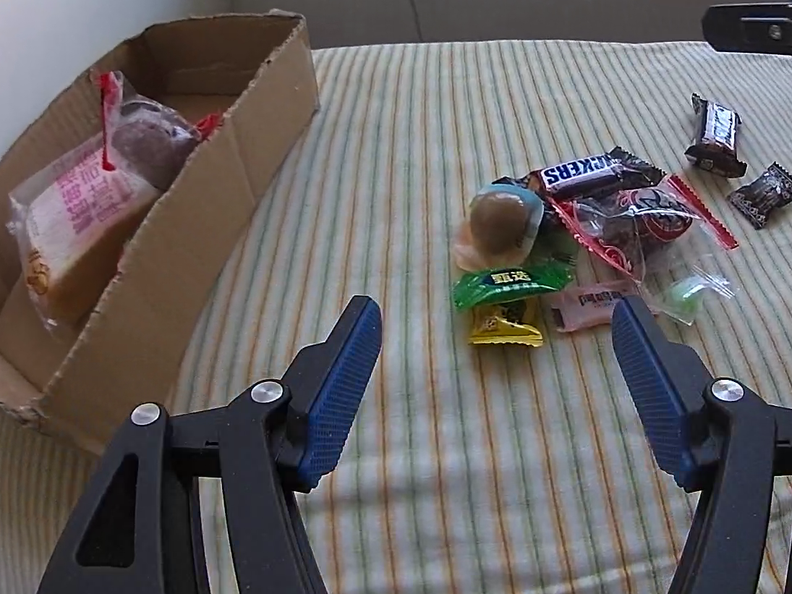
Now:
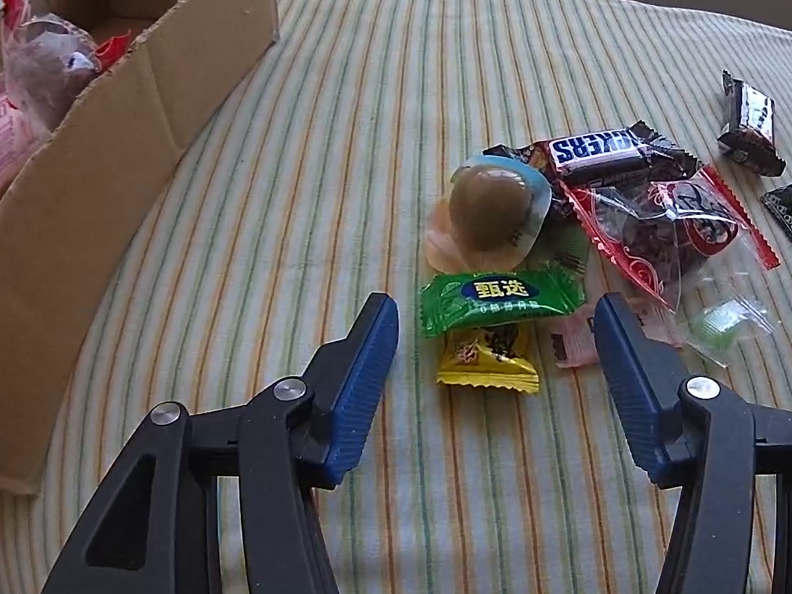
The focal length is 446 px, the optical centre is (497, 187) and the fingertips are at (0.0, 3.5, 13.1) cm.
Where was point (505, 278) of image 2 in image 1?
[513, 270]
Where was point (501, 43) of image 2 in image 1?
[502, 95]
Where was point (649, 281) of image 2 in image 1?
[620, 262]
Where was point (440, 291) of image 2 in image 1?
[467, 283]
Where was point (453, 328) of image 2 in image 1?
[478, 305]
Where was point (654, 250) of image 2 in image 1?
[625, 240]
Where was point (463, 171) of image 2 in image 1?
[478, 198]
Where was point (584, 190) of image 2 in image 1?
[568, 202]
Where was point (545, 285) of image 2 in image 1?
[544, 273]
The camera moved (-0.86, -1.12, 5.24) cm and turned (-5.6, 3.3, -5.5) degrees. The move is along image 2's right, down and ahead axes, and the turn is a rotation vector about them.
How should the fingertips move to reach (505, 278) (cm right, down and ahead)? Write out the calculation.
In image 1: (513, 270)
Lens distortion: small
Without the rotation = (513, 270) rotated by (5.6, -3.3, 5.5) degrees = (481, 226)
Parallax in y = 226 - 278 = -52 px
Pixels from centre = 226 - 187 = 39 px
Depth = (focal length × move down - pixels from centre × move ahead) / parallax = (446 × (-1.12) - 39 × 5.24) / (-52) = (-499.52 - 204.36) / (-52) = -703.88 / (-52) = 13.5 cm
Right of the camera = (x - centre x) × depth / focal length = (505 - 497) × 13.5 / 446 = 0.2 cm
Down from the camera = (y - centre y) × depth / focal length = (278 - 187) × 13.5 / 446 = 2.8 cm
Offset = (right, down, depth) - fingertips = (0.2, 2.8, 13.5) - (0.0, 3.5, 13.1) = (0.2, -0.7, 0.4) cm
Between the fingers? maybe
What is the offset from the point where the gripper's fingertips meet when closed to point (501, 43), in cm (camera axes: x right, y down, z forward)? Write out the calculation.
In image 1: (502, 95)
Lens distortion: small
Without the rotation = (502, 95) rotated by (5.6, -3.3, 5.5) degrees = (487, 48)
Parallax in x = 487 - 501 = -14 px
Pixels from centre = 487 - 497 = -10 px
Depth = (focal length × move right - pixels from centre × move ahead) / parallax = (446 × (-0.86) - (-10) × 5.24) / (-14) = (-383.56 - (-52.4)) / (-14) = -331.16 / (-14) = 23.7 cm
Right of the camera ≈ 0.2 cm
Down from the camera ≈ -7.9 cm
Offset = (right, down, depth) - fingertips = (0.2, -7.9, 23.7) - (0.0, 3.5, 13.1) = (0.2, -11.4, 10.6) cm
Between the fingers? no
